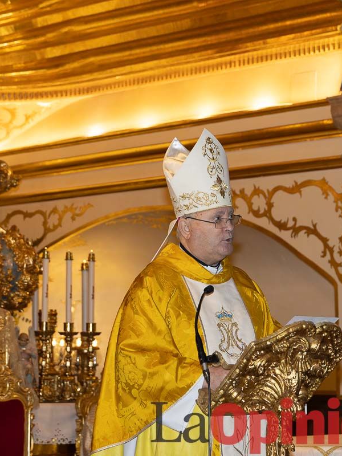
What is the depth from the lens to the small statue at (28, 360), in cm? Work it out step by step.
Opposite edges: (25, 332), (31, 388)
Physical span parallel to the image plane ~ 34.0 cm
Span in pixels = sqrt((31 - 25)**2 + (388 - 332)**2) = 56 px
Focal length ~ 1040 px
Distance from the camera = focal length * physical span / span in pixels = 1040 * 34.0 / 56 = 631.4 cm
